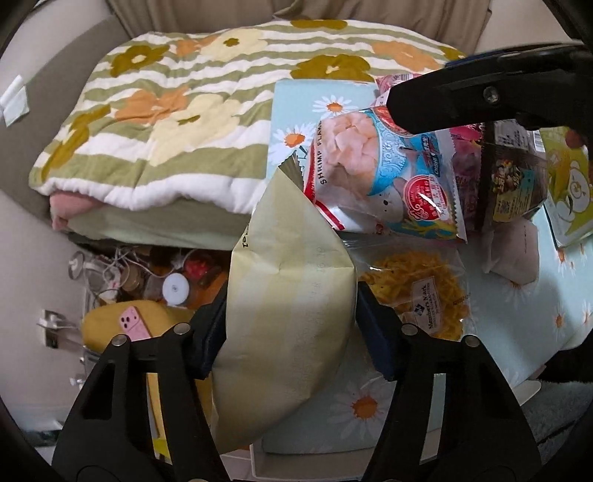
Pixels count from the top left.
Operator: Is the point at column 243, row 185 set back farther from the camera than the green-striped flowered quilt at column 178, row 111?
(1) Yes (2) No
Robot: 2
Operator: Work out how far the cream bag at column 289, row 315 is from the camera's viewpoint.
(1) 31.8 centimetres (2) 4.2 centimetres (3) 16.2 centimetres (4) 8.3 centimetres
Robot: 4
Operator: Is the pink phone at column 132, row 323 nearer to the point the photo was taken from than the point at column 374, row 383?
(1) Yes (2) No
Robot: 2
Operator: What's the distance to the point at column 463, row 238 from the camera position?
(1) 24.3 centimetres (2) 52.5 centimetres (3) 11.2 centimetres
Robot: 3
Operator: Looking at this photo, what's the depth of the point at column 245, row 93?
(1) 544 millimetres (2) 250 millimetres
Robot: 1
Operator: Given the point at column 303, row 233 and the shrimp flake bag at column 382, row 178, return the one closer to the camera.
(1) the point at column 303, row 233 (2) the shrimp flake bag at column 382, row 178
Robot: 1
